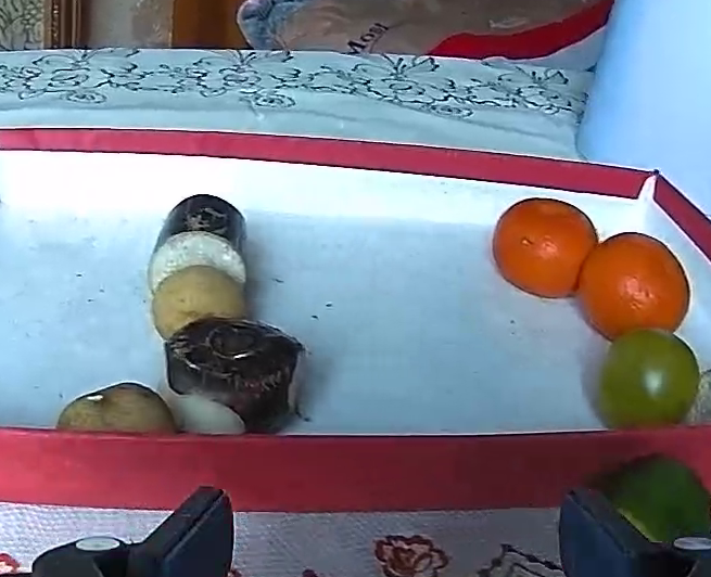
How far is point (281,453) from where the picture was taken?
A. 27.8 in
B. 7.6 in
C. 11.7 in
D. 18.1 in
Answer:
B. 7.6 in
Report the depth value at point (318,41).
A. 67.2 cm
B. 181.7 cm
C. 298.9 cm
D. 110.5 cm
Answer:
D. 110.5 cm
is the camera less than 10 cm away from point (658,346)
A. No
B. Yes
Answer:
A. No
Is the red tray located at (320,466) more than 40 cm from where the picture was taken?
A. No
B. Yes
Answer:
A. No
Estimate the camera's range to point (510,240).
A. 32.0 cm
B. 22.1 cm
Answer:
A. 32.0 cm
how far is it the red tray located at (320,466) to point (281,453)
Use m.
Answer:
0.011 m.
